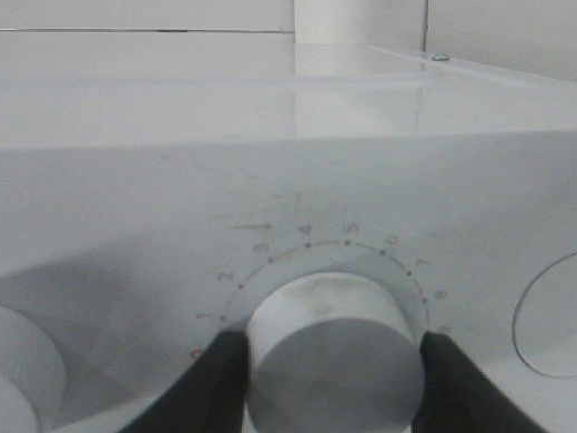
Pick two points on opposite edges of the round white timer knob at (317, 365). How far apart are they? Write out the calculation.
Actual size ≈ 3.3 cm
Edge pixels: (251, 367), (422, 364)
Size in the image = √((422 - 251)² + (367 - 364)²) = 171 px
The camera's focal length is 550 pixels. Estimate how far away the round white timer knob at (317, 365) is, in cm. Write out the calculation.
Distance from the camera = focal length · actual size / size in the image = 550 · 3.3 / 171 = 10.6 cm
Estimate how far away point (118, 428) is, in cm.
12.4
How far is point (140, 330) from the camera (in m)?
0.116
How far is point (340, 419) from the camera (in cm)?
11.0
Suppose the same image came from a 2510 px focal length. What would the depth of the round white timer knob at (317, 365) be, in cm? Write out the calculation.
Distance from the camera = focal length · actual size / size in the image = 2510 · 3.3 / 171 = 48.4 cm
